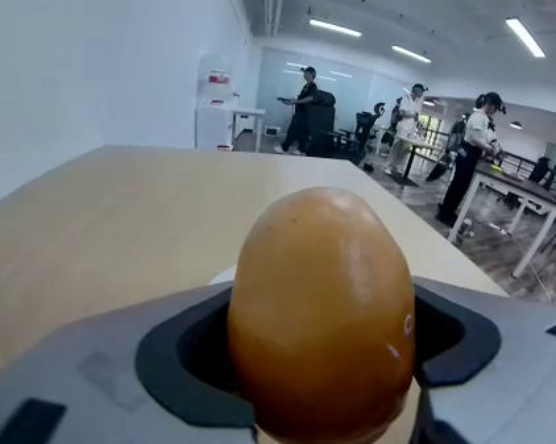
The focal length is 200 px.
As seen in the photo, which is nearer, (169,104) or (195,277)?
(195,277)

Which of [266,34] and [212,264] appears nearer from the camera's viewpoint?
[212,264]

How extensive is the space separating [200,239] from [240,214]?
9.1 cm

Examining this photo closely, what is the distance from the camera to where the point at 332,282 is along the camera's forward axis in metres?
0.07

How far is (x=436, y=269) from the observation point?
24.6 centimetres

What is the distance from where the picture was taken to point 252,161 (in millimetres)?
629

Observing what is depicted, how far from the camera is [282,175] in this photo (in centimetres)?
53.8

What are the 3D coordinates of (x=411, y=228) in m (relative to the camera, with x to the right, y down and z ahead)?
(0.262, 0.022, 0.344)

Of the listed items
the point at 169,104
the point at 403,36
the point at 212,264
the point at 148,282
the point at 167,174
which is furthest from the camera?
the point at 403,36

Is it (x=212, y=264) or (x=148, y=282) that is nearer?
(x=148, y=282)

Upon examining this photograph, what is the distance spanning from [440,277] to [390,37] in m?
6.07

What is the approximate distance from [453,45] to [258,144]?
559.1cm

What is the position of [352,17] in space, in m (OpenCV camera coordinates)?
(1.518, -4.661, 2.878)

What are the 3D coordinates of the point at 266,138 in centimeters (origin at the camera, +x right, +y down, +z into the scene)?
(-31.3, -196.1, 451.1)

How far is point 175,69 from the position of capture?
1004mm

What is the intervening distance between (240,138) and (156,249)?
14.393 feet

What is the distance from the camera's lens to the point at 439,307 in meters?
0.07

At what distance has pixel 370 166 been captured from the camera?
2.98 meters

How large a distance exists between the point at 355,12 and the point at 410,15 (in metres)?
1.27

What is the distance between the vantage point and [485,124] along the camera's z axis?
1116 millimetres

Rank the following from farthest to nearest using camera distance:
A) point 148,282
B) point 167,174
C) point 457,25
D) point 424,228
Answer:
point 457,25 → point 167,174 → point 424,228 → point 148,282

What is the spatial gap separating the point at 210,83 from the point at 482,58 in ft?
18.11

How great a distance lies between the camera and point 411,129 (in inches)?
97.59
